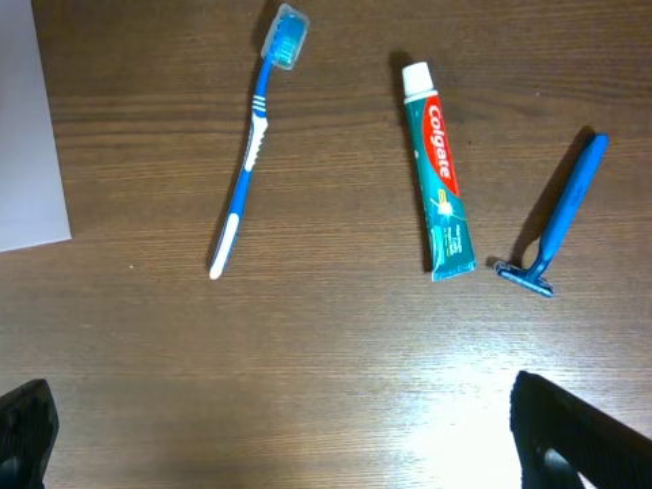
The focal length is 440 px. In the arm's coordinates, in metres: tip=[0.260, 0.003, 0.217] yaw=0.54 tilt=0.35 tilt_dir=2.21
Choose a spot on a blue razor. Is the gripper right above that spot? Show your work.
Blue razor: pixel (529, 279)
Spot straight below the gripper: (279, 266)
Gap right in the image ≈ 0.173 m
Gap up in the image ≈ -0.006 m
Image right, in the arm's axes = (cos(yaw), sin(yaw)) = (cos(0.54), sin(0.54)) = (0.858, 0.514)
Image up, in the arm's axes = (-sin(yaw), cos(yaw)) = (-0.514, 0.858)
Move = gap right * image right + gap up * image up = 0.173 * (0.858, 0.514) + (-0.006) * (-0.514, 0.858) = (0.152, 0.084) m
New position = tip + move = (0.260, 0.003) + (0.152, 0.084) = (0.412, 0.087) m
Length of the move = sqrt(0.152^2 + 0.084^2) = 0.174 m
Lined up (within 0.02 m)? 0.174 >= 0.02, so no
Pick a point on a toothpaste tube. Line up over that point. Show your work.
Toothpaste tube: pixel (440, 190)
Spot straight below the gripper: (279, 266)
Gap right in the image ≈ 0.107 m
Gap up in the image ≈ 0.055 m
Image right, in the arm's axes = (cos(yaw), sin(yaw)) = (cos(0.54), sin(0.54)) = (0.858, 0.514)
Image up, in the arm's axes = (-sin(yaw), cos(yaw)) = (-0.514, 0.858)
Move = gap right * image right + gap up * image up = 0.107 * (0.858, 0.514) + 0.055 * (-0.514, 0.858) = (0.064, 0.102) m
New position = tip + move = (0.260, 0.003) + (0.064, 0.102) = (0.324, 0.105) m
Length of the move = sqrt(0.064^2 + 0.102^2) = 0.120 m
Lined up before moving (within 0.02 m)? 0.120 >= 0.02, so no
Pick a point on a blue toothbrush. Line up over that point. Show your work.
Blue toothbrush: pixel (284, 42)
Spot straight below the gripper: (279, 266)
Gap right in the image ≈ 0.003 m
Gap up in the image ≈ 0.153 m
Image right, in the arm's axes = (cos(yaw), sin(yaw)) = (cos(0.54), sin(0.54)) = (0.858, 0.514)
Image up, in the arm's axes = (-sin(yaw), cos(yaw)) = (-0.514, 0.858)
Move = gap right * image right + gap up * image up = 0.003 * (0.858, 0.514) + 0.153 * (-0.514, 0.858) = (-0.076, 0.133) m
New position = tip + move = (0.260, 0.003) + (-0.076, 0.133) = (0.184, 0.136) m
Length of the move = sqrt((-0.076)^2 + 0.133^2) = 0.153 m
Lined up before moving (within 0.02 m)? 0.153 >= 0.02, so no
